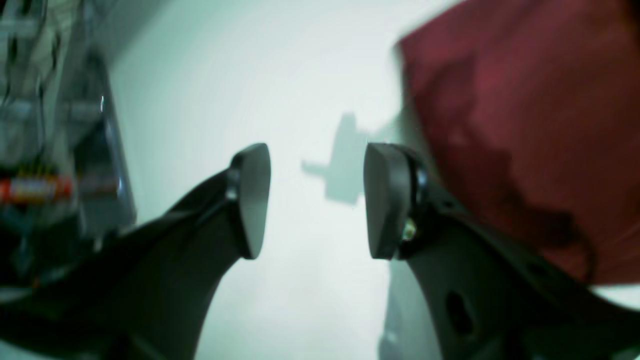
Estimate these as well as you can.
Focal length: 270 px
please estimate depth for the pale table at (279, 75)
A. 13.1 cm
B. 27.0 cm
B
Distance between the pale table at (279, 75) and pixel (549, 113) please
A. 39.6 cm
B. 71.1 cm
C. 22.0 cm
C
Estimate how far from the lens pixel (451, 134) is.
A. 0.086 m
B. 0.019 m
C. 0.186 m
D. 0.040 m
C
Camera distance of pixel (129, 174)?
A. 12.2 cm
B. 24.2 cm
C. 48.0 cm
C
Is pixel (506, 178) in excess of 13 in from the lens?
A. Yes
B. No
B
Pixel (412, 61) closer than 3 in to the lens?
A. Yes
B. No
B
